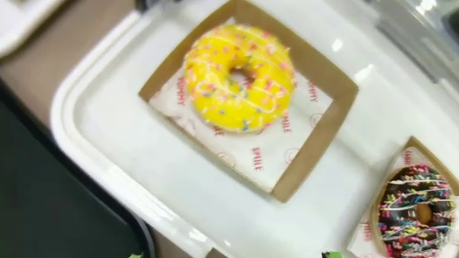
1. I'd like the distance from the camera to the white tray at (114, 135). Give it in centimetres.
24.3
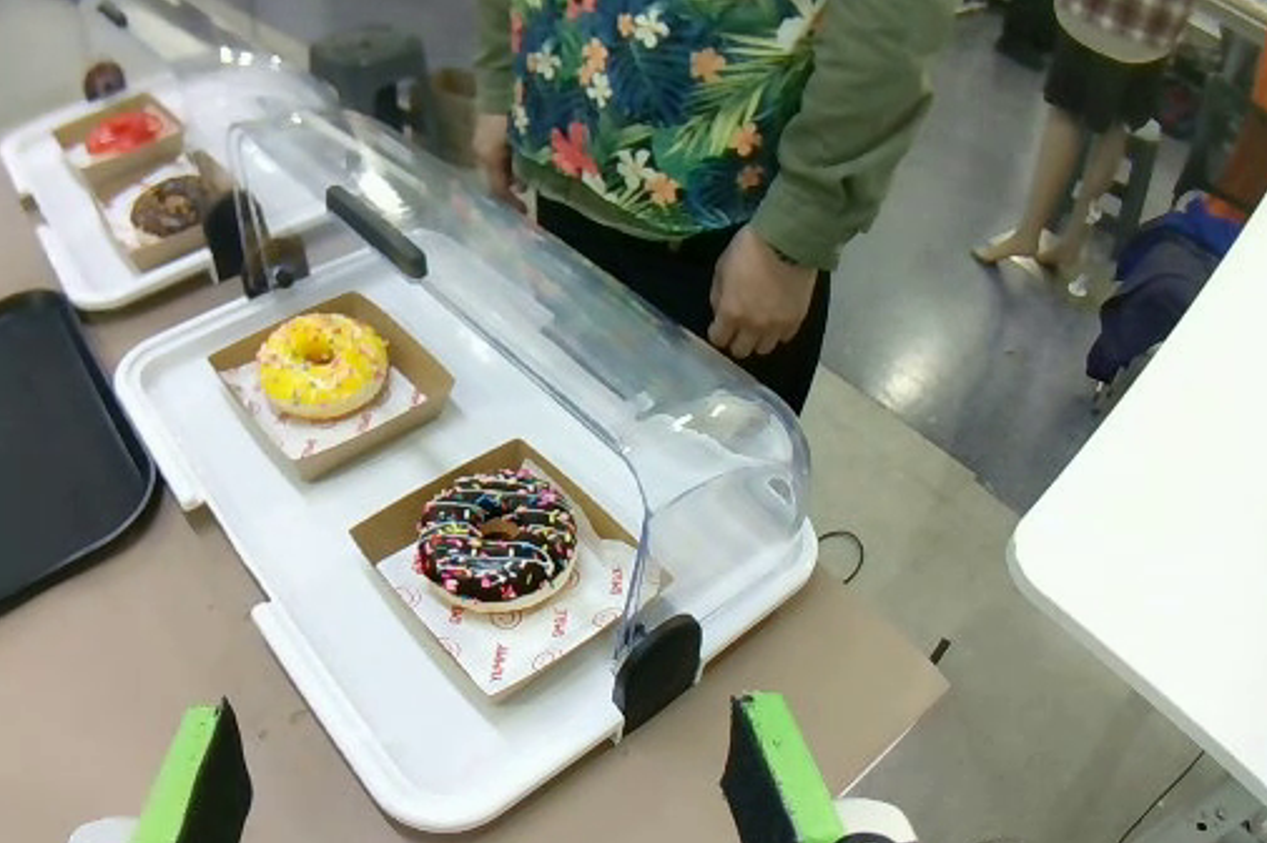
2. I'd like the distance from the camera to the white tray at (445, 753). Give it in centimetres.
45.2
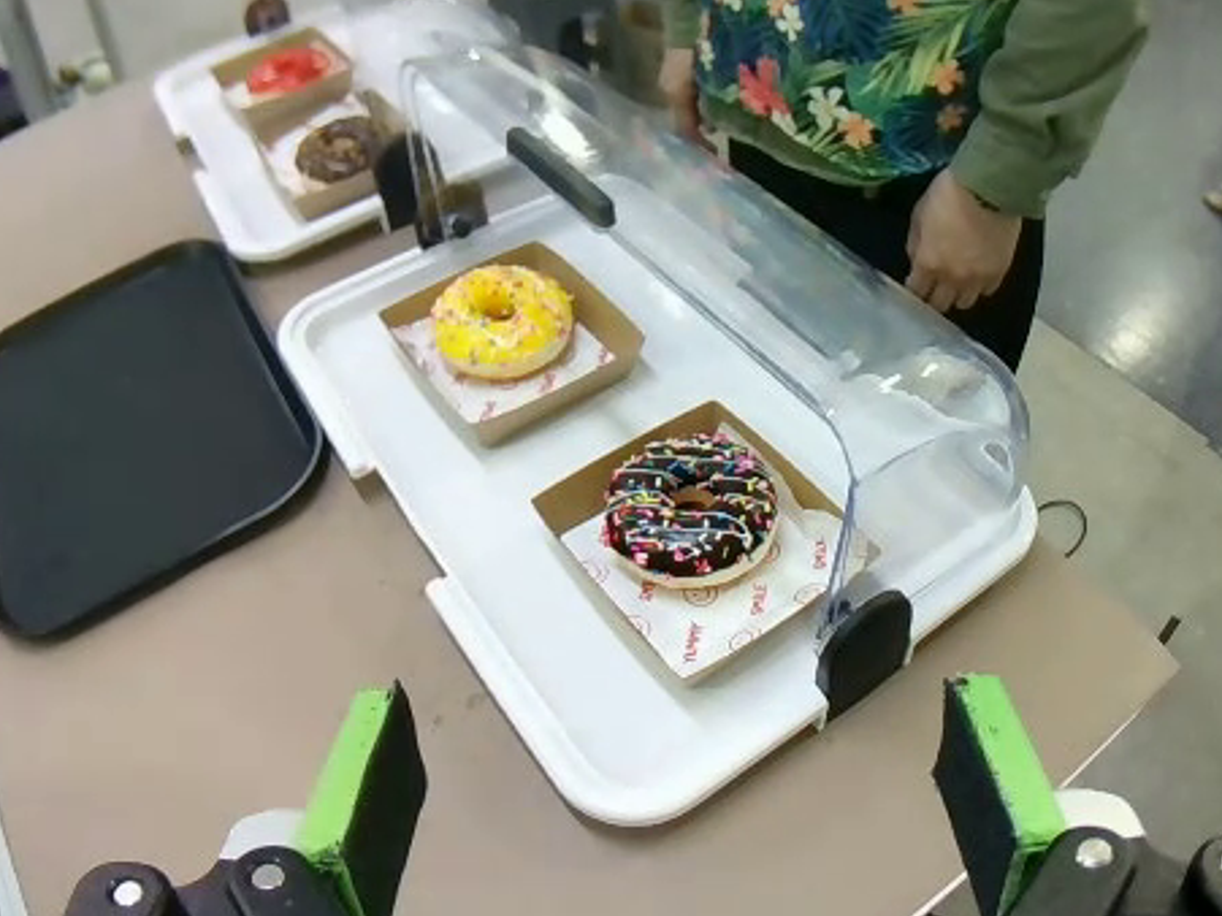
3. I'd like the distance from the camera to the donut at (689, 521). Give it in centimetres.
50.7
